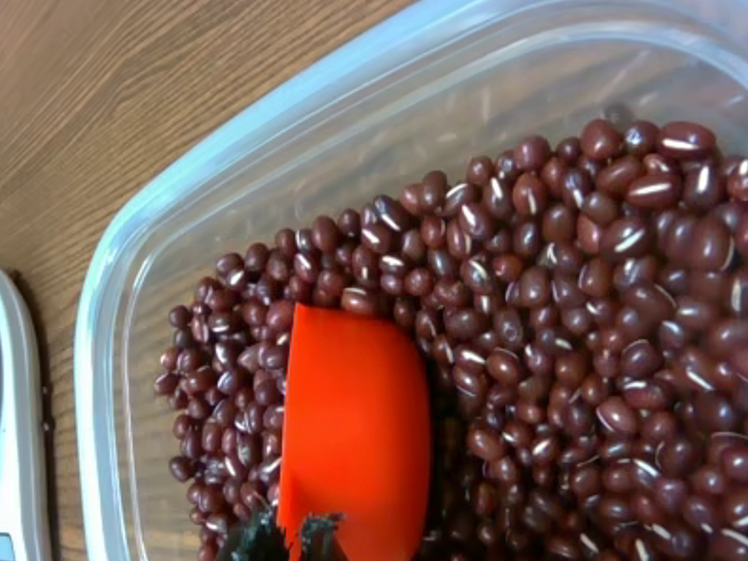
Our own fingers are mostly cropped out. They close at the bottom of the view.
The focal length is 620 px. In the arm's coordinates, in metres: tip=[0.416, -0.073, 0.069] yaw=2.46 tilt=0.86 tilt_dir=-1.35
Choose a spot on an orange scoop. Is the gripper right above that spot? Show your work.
Orange scoop: pixel (356, 417)
Where the gripper would land: (407, 520)
Gap right in the image ≈ -0.007 m
Gap up in the image ≈ 0.020 m
Image right, in the arm's axes = (cos(yaw), sin(yaw)) = (cos(2.46), sin(2.46)) = (-0.777, 0.630)
Image up, in the arm's axes = (-sin(yaw), cos(yaw)) = (-0.630, -0.777)
Move = gap right × image right + gap up × image up = -0.007 × (-0.777, 0.630) + 0.020 × (-0.630, -0.777) = (-0.007, -0.020) m
Goal = tip + move = (0.416, -0.073) + (-0.007, -0.020) = (0.409, -0.093) m
Length of the move = √((-0.007)² + (-0.020)²) = 0.021 m
Lined up (within 0.02 m)? 0.021 ≥ 0.02, so no
